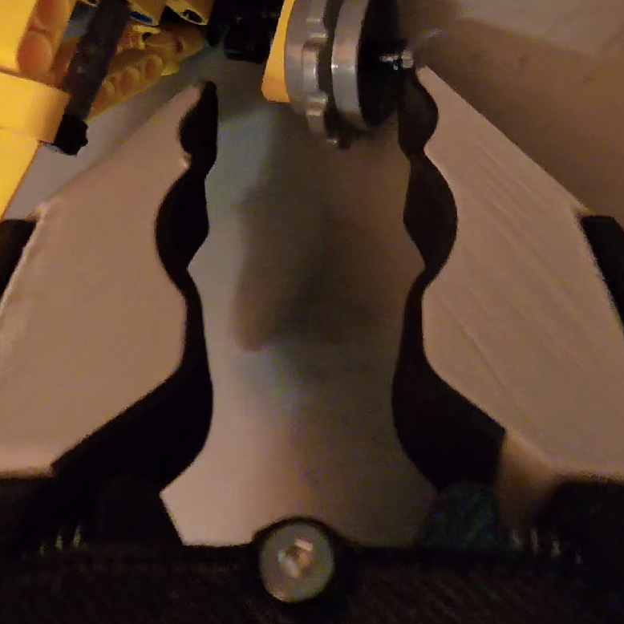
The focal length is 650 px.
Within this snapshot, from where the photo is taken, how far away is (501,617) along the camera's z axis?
5.6 centimetres

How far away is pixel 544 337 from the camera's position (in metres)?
0.080

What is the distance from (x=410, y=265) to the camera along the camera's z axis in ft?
0.474

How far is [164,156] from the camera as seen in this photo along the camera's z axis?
103 mm

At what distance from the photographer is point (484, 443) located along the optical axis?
7.2cm
